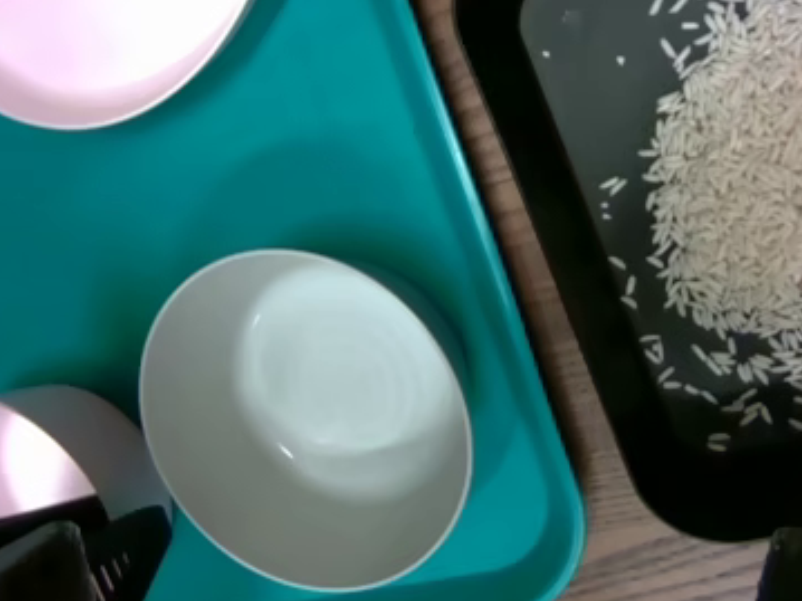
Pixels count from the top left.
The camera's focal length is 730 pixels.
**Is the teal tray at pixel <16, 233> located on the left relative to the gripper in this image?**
Yep.

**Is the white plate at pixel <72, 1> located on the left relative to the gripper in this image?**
Yep.

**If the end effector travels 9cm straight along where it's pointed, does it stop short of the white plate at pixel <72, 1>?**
Yep.

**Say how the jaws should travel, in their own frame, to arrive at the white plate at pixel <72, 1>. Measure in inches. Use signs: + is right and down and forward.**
(-5.3, -2.4, 8.8)

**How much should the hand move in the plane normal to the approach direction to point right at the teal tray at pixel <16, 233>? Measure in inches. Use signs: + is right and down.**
(-7.1, 1.3)

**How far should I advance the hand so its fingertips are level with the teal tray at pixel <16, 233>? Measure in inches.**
9.0

